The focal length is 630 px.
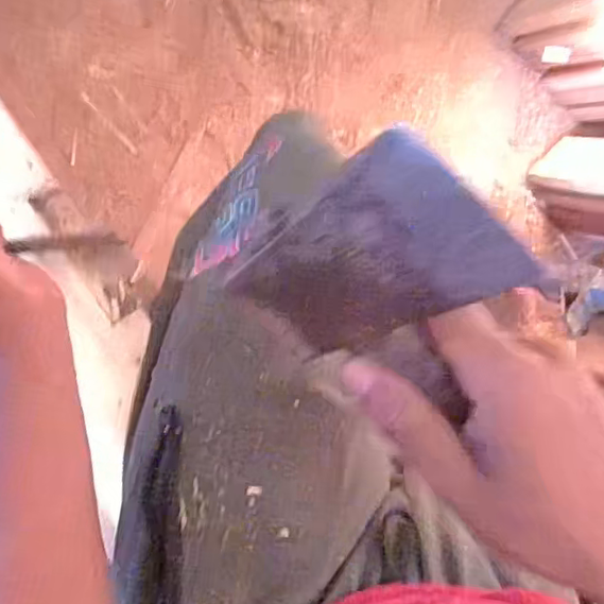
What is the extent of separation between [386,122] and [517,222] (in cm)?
33.4

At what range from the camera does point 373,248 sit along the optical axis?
21.1cm

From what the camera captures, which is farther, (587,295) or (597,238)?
(597,238)

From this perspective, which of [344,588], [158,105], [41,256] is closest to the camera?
[344,588]

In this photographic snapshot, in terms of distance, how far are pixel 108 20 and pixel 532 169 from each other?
0.932m

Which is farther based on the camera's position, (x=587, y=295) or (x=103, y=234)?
(x=587, y=295)

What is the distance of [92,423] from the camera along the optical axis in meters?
0.481

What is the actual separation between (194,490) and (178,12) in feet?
3.816

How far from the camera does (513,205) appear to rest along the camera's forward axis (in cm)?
131.3

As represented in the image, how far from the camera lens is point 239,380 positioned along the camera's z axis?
1.313 feet

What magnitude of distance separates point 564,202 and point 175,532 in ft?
3.826

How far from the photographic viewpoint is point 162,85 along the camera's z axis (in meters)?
1.244

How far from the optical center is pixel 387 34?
4.410 feet

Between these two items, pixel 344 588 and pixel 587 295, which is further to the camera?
pixel 587 295

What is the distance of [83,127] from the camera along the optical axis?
120.5cm

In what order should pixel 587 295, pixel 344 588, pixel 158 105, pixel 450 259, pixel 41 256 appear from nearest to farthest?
pixel 450 259
pixel 344 588
pixel 41 256
pixel 587 295
pixel 158 105

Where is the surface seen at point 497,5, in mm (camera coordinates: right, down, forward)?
(425, -650, 1395)

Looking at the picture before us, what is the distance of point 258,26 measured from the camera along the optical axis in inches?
50.55

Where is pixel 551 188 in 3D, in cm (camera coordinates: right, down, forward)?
(50.4, -23.2, 131.4)

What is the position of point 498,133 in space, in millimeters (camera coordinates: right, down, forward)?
(419, -364, 1377)

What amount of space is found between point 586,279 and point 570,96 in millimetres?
447

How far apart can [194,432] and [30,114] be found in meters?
1.011

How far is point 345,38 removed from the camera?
52.02 inches
